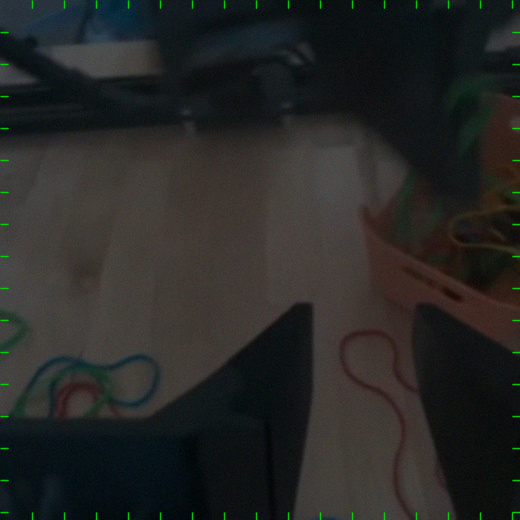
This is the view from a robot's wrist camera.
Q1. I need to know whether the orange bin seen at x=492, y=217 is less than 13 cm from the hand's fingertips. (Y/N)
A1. N

